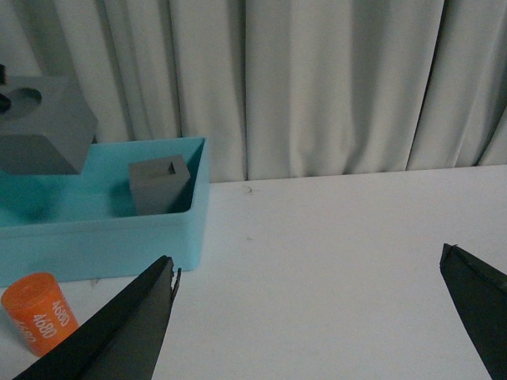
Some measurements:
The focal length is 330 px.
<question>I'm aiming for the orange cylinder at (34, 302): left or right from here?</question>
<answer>Left.</answer>
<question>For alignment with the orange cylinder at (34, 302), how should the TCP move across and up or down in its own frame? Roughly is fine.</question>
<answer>23 cm left / 19 cm down.</answer>
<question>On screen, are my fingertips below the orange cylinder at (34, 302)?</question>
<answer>No.</answer>
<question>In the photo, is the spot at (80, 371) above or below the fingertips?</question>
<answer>Below.</answer>
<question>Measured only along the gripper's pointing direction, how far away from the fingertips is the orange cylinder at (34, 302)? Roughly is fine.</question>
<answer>14 cm.</answer>
